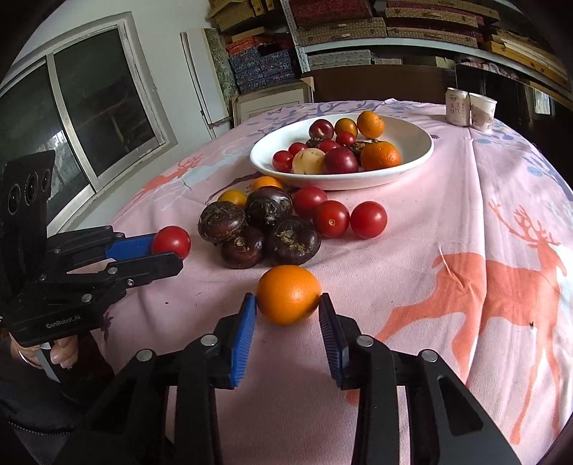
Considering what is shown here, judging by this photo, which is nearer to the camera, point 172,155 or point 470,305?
point 470,305

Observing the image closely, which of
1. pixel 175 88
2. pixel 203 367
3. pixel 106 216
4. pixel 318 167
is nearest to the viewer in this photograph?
pixel 203 367

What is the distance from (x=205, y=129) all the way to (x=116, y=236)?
1.54 metres

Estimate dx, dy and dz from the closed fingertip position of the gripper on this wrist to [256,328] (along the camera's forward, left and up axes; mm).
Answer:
(4, 21, -17)

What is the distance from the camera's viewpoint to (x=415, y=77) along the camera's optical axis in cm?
77.9

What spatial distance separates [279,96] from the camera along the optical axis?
3.976 feet

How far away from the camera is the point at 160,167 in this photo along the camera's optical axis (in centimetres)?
115.9

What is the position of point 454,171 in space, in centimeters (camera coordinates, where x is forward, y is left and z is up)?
(21.2, -21.4, 9.2)

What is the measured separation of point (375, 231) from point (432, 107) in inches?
23.85

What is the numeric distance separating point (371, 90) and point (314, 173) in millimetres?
1179

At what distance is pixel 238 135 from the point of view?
0.53 m

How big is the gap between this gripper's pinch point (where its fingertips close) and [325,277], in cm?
3.6

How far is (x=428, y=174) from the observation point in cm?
22.1

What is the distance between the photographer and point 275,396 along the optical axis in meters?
0.10

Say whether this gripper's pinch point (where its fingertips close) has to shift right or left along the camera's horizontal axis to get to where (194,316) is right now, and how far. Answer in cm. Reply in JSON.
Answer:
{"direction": "left", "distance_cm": 7.1}

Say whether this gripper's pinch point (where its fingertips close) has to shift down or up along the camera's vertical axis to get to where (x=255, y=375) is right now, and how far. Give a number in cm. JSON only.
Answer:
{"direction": "down", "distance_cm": 3.7}

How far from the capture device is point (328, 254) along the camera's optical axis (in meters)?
0.17

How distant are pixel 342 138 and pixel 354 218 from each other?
169mm

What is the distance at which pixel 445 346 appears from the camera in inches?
3.53

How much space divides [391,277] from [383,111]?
0.53 meters

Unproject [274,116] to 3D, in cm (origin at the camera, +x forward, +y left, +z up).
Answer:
(63.5, 4.5, 41.5)

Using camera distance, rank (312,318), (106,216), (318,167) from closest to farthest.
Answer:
1. (312,318)
2. (318,167)
3. (106,216)

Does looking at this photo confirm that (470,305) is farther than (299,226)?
No

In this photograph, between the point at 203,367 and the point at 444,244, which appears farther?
the point at 444,244

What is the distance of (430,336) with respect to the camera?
9.8 centimetres

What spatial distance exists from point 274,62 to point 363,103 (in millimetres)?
1103

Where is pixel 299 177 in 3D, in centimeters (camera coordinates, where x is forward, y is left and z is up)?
(20.4, -1.0, 6.3)
